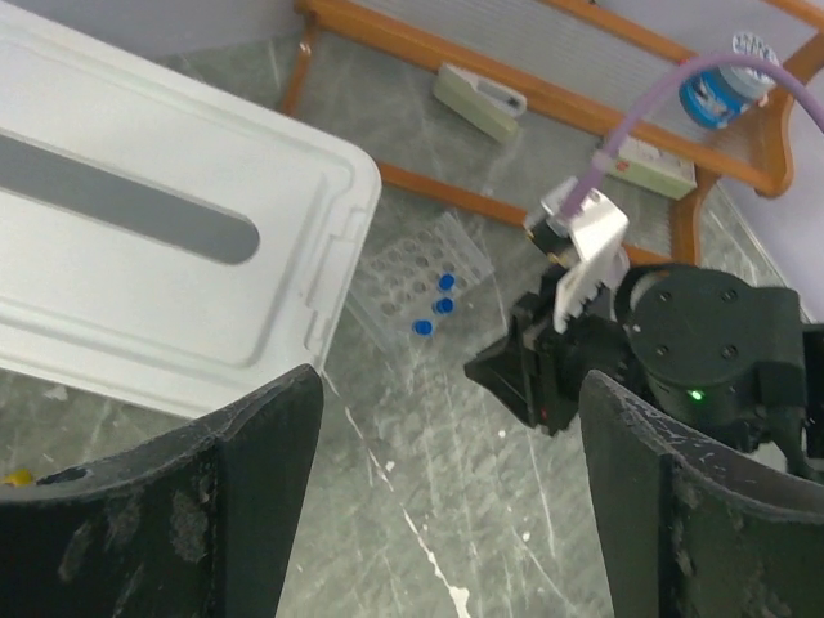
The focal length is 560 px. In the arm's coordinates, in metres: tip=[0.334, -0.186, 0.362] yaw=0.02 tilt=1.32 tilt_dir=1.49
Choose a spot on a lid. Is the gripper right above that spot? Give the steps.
Lid: pixel (153, 213)
Spot straight below the gripper: (338, 471)
Offset right in the picture ≈ -0.125 m
Offset up in the picture ≈ 0.142 m
Picture right, in the arm's axes = (cos(yaw), sin(yaw)) = (cos(0.02), sin(0.02)) = (1.000, 0.020)
Picture up, in the arm's axes = (-sin(yaw), cos(yaw)) = (-0.020, 1.000)
Move = offset right × picture right + offset up × picture up = -0.125 × (1.000, 0.020) + 0.142 × (-0.020, 1.000) = (-0.128, 0.139) m
Target = tip + move = (0.334, -0.186) + (-0.128, 0.139) = (0.206, -0.047) m
Distance to move = √((-0.128)² + 0.139²) = 0.189 m
Lined up (within 0.02 m)? 0.189 ≥ 0.02, so no
